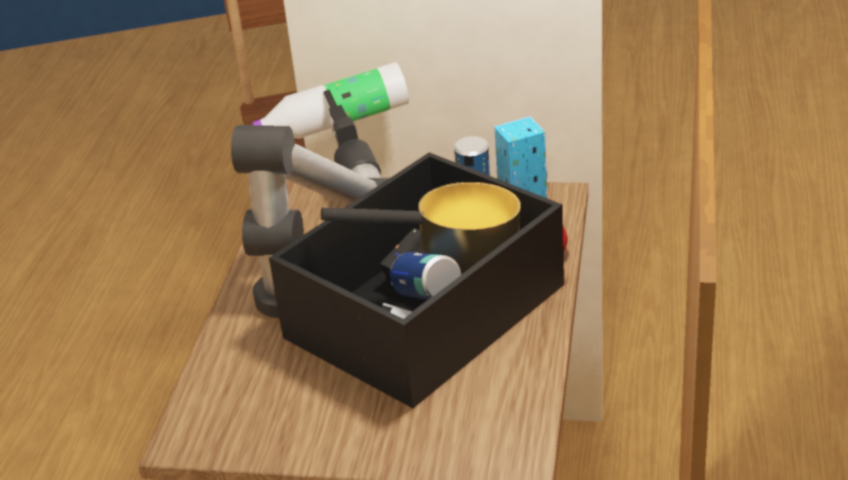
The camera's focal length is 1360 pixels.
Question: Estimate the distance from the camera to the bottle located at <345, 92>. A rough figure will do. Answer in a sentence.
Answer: It's 2.7 m away.

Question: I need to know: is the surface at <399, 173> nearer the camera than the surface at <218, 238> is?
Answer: yes

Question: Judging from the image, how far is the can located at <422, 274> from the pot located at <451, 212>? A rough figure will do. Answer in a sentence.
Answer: It's about 0.2 m.

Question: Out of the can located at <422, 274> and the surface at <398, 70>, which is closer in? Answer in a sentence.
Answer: Pretty sure it's the can located at <422, 274>.

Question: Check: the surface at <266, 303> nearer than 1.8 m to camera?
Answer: no

